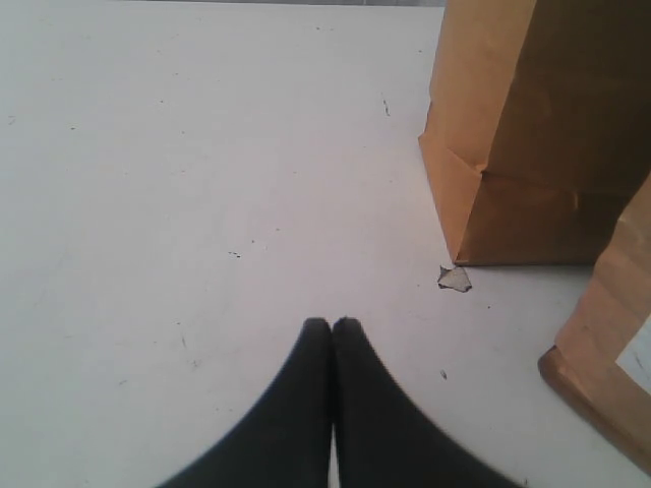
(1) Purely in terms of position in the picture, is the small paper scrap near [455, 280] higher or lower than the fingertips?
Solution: higher
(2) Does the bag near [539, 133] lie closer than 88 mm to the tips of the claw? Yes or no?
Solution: no
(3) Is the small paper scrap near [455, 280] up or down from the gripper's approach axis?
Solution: down
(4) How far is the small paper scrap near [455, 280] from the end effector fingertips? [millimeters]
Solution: around 209 mm
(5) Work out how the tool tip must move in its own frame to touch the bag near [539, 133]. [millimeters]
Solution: right by 107 mm, up by 24 mm, forward by 153 mm
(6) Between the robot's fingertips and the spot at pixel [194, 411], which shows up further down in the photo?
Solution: the spot at pixel [194, 411]
